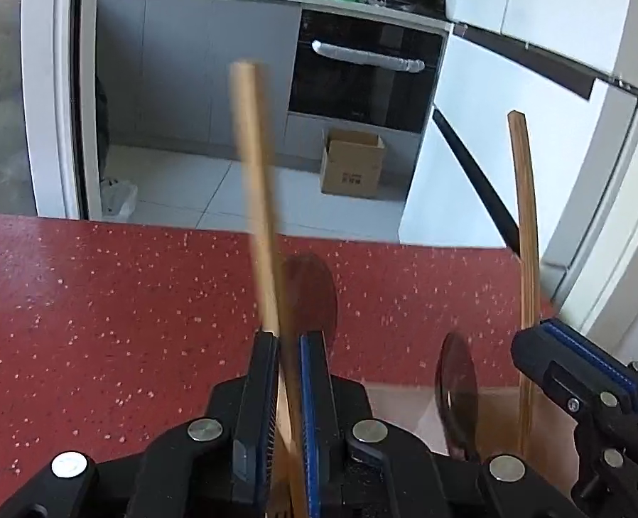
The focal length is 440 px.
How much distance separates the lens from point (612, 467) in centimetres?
9.0

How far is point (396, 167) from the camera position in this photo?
1.948 meters

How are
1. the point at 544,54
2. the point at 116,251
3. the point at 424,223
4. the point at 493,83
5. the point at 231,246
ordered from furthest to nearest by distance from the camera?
the point at 424,223
the point at 493,83
the point at 544,54
the point at 231,246
the point at 116,251

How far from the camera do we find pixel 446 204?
1.071 m

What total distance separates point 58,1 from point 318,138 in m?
1.604

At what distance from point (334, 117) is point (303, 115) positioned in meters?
0.133

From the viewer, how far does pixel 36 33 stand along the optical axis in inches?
13.59

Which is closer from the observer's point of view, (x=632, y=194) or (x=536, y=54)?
(x=632, y=194)

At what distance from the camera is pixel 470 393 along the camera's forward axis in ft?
0.526

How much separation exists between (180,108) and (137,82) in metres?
0.241

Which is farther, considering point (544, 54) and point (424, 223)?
point (424, 223)

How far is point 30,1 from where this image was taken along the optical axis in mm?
323

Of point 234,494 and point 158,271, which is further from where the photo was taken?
point 158,271

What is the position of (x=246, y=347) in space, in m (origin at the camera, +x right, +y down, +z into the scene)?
(-0.058, 0.072, 0.348)

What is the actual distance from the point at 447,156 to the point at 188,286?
89.5cm

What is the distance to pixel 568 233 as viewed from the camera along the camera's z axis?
549mm

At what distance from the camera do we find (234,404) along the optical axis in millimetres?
91

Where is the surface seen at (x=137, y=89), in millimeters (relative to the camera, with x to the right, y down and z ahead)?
(-815, -758, 1753)

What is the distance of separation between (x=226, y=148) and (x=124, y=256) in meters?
1.604

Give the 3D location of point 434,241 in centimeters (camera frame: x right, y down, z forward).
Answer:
(30.3, -4.2, 112.3)

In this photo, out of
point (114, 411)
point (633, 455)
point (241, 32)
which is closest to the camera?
point (633, 455)

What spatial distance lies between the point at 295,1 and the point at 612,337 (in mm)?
1631

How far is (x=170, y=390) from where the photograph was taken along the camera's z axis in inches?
11.69
